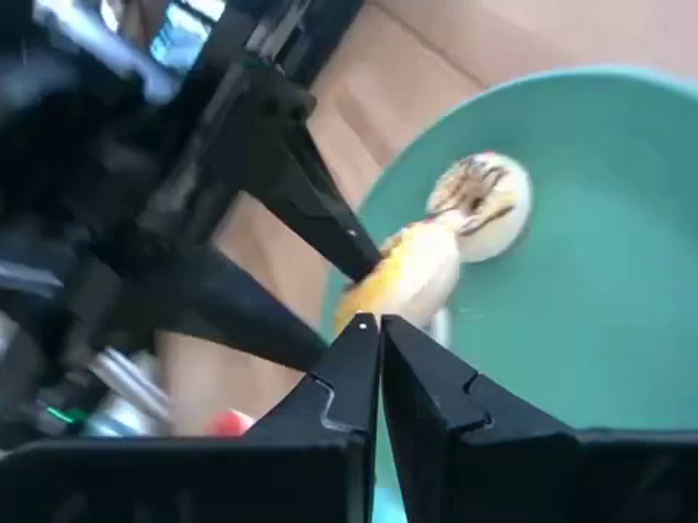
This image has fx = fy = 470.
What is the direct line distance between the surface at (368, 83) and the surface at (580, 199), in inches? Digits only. 7
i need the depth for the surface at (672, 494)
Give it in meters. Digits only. 0.04
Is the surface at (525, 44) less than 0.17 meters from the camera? nope
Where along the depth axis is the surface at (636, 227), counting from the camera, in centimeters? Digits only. 17
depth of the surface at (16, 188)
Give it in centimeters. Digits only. 12
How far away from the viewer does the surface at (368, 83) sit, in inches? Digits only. 13
